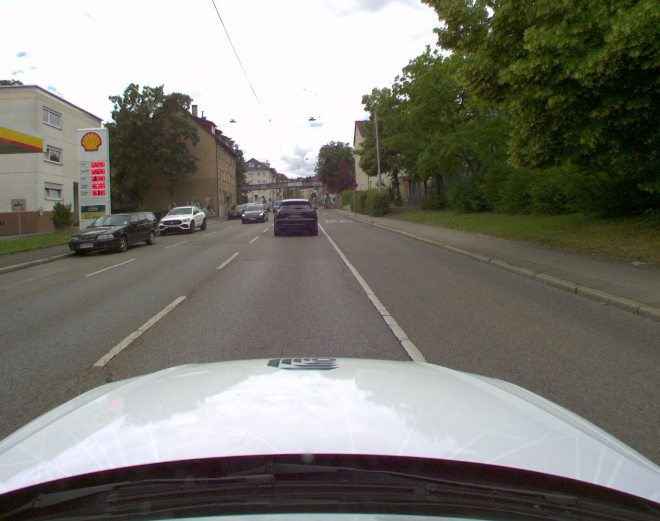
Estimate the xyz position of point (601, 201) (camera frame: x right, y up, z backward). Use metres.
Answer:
(8.54, 1.93, -13.99)

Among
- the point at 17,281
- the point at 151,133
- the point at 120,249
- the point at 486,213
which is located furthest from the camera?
the point at 151,133

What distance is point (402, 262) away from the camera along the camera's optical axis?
410 inches

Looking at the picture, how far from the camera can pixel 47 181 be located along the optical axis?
2791 centimetres

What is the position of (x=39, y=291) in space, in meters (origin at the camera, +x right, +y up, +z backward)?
(-5.82, -0.61, -8.12)

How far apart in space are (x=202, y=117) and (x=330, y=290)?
5907 cm

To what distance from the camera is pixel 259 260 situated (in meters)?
11.4

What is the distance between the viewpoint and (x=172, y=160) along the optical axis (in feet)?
150

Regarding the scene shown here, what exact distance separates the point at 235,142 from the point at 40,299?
67.9m

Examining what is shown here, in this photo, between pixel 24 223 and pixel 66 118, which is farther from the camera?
pixel 66 118

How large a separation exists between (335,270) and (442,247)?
191 inches

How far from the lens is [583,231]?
1230 centimetres

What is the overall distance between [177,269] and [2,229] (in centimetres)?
2494

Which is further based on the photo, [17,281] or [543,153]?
[543,153]

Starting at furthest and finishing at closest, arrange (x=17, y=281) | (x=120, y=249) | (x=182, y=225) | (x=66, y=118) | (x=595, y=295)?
(x=66, y=118) → (x=182, y=225) → (x=120, y=249) → (x=17, y=281) → (x=595, y=295)

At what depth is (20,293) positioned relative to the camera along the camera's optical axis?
8.10 meters

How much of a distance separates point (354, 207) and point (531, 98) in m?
39.6

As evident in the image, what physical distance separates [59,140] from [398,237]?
27.2 m

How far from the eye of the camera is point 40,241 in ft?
56.9

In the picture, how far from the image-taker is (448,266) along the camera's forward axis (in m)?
9.81

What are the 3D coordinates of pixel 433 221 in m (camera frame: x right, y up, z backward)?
(5.00, 1.98, -21.25)

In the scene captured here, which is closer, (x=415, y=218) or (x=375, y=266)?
(x=375, y=266)

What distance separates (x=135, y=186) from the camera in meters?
49.7
